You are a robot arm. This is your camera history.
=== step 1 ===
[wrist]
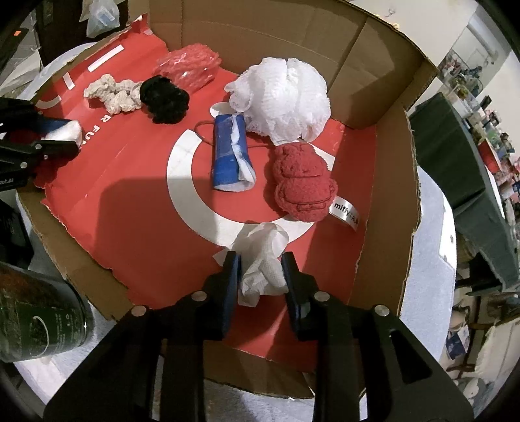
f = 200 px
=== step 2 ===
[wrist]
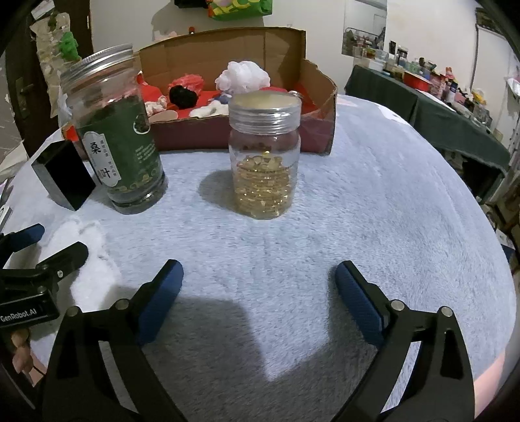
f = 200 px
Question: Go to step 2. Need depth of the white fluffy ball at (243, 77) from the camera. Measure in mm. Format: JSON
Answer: {"value_mm": 269}

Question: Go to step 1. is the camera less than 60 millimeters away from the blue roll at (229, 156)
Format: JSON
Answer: {"value": false}

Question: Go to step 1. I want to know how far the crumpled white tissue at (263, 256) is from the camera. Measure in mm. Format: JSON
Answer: {"value_mm": 100}

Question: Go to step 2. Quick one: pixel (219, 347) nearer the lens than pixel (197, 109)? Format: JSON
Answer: {"value": true}

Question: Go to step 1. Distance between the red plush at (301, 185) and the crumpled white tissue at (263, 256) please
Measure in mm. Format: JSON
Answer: {"value_mm": 55}

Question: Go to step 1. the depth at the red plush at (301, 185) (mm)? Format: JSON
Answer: {"value_mm": 129}

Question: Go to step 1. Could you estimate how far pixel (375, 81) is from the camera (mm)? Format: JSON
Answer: {"value_mm": 150}

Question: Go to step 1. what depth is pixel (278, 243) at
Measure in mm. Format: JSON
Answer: {"value_mm": 110}

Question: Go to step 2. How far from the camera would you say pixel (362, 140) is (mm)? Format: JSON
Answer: {"value_mm": 220}

